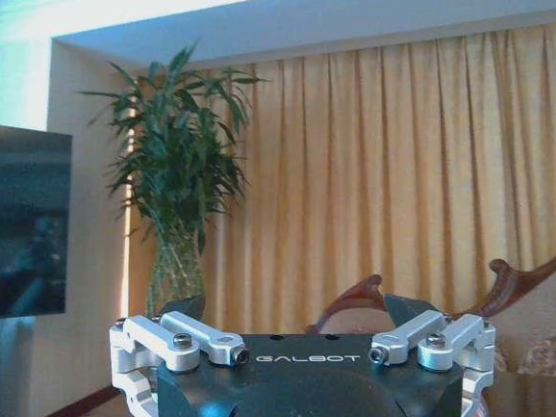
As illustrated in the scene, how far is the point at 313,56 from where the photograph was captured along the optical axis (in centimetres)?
261.3

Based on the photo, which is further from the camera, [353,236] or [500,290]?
[353,236]

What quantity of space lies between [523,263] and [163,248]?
202.0 centimetres

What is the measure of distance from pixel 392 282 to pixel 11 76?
8.769ft

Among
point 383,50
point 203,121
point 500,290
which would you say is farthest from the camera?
point 383,50

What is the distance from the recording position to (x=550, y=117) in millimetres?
2227

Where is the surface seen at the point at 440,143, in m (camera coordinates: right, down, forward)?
(1.001, -0.404, 2.335)

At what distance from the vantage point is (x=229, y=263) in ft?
8.508

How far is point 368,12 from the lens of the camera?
208.0 centimetres

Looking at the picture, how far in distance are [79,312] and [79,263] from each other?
308 mm

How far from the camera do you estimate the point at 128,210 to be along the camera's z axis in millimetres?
2745

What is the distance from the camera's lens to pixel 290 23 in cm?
217.9

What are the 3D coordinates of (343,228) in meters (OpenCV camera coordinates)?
(0.424, 0.130, 2.436)

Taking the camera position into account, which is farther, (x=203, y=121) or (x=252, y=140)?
(x=252, y=140)

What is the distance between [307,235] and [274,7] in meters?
1.353

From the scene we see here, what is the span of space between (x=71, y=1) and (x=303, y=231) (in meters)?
1.977

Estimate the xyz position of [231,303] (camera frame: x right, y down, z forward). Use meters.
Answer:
(-0.315, 0.645, 2.550)

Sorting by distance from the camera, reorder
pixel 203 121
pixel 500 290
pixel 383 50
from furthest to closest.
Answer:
pixel 383 50 → pixel 203 121 → pixel 500 290

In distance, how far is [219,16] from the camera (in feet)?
6.862

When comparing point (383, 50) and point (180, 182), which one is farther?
point (383, 50)

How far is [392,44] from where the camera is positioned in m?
2.475

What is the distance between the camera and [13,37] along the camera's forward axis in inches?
91.61

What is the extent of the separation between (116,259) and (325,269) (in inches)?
58.23
